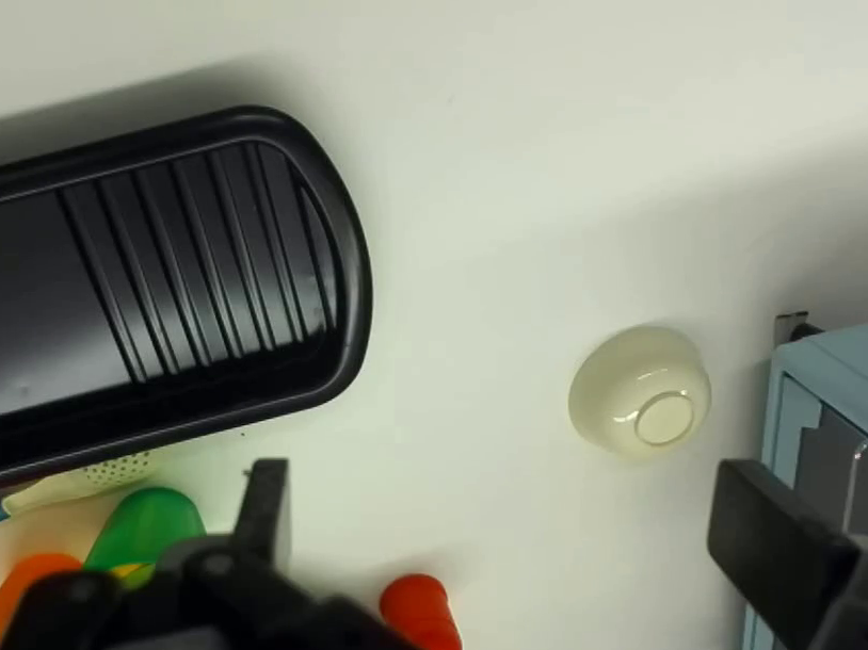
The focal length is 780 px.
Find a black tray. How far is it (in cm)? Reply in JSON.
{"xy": [87, 297], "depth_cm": 39.0}
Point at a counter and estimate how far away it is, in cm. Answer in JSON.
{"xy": [493, 160], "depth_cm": 38.9}
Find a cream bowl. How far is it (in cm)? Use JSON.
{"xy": [640, 391], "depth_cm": 43.0}
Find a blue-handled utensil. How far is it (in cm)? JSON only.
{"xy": [29, 493], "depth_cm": 43.1}
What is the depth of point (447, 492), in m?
0.485
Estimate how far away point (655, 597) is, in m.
0.557
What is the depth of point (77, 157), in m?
0.337
